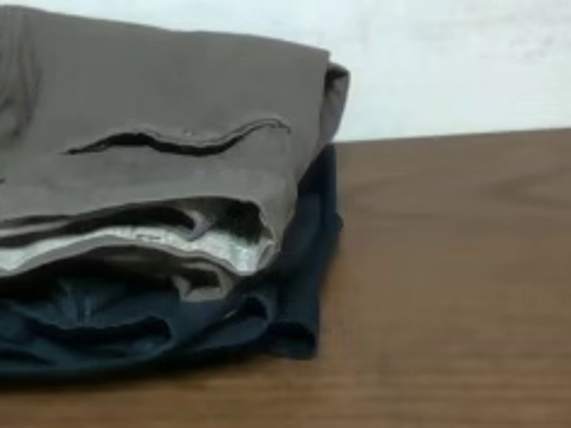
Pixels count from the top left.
From the viewpoint, pixel (x=393, y=97) is farther than pixel (x=110, y=88) by approximately 13.6cm.
Seen from the camera, pixel (x=226, y=296) lies at a depth of 34.1cm.
Looking at pixel (x=93, y=426) and pixel (x=250, y=126), the one further back is pixel (x=250, y=126).
Going straight from pixel (x=30, y=197) to pixel (x=110, y=88) covers 14.7cm.
Measured from the camera, pixel (x=30, y=197) is 34.2cm away.
Looking through the camera, pixel (x=170, y=233) is about 33.1cm away.
